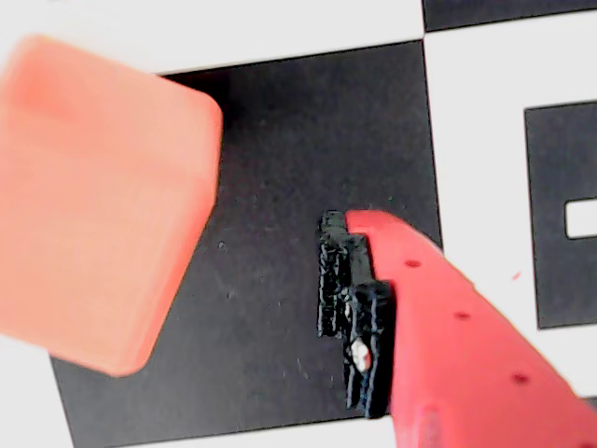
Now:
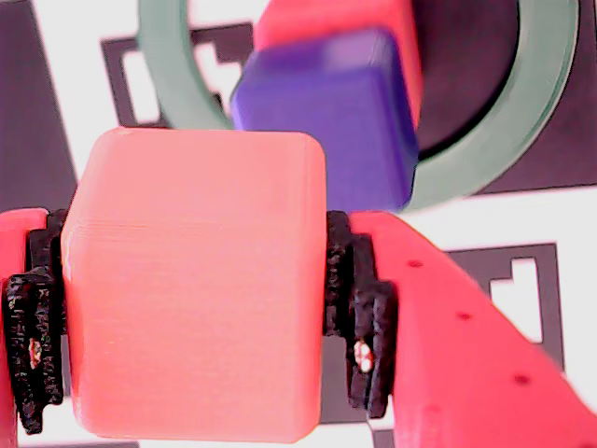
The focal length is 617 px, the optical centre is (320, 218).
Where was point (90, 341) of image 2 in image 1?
out of view
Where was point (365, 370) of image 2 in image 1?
moved
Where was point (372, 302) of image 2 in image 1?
moved
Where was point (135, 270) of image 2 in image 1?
out of view
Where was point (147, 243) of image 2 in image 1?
out of view
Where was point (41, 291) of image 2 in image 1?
out of view
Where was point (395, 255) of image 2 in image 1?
moved
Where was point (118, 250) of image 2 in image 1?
out of view
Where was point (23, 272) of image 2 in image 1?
out of view
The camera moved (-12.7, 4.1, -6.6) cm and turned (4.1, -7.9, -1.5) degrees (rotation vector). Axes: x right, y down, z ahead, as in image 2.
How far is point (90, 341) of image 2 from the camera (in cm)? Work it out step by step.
Same point in image 1: out of view, so can't triangulate
Estimated depth: about 10.9 cm
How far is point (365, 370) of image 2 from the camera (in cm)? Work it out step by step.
Same point in image 1: it moved, so can't triangulate
Estimated depth: about 10.2 cm
